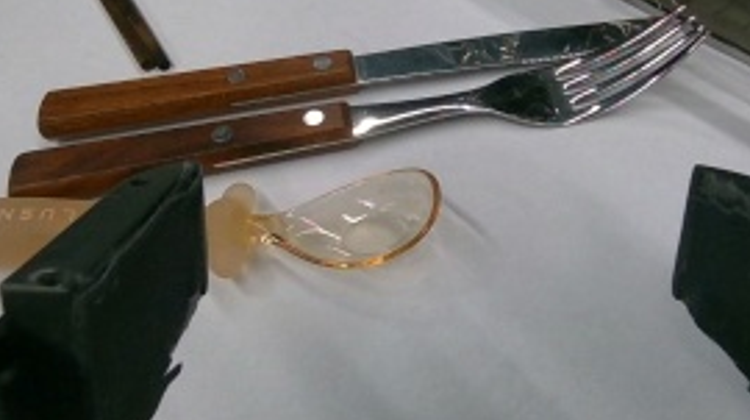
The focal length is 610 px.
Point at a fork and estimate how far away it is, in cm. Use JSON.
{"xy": [562, 95], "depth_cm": 17.9}
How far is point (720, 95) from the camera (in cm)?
17.9
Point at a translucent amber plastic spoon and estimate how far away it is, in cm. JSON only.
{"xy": [354, 226], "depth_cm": 15.7}
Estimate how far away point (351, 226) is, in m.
0.157
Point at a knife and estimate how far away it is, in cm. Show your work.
Location: (179, 98)
Opposite edges: (41, 117), (637, 33)
Size in pixels = sqrt((637 - 41)**2 + (117 - 33)**2) = 602 px
Real size ~ 18.6 cm
Distance = focal length * real size / size in pixels = 610 * 18.6 / 602 = 18.8 cm
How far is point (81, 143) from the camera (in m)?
0.170
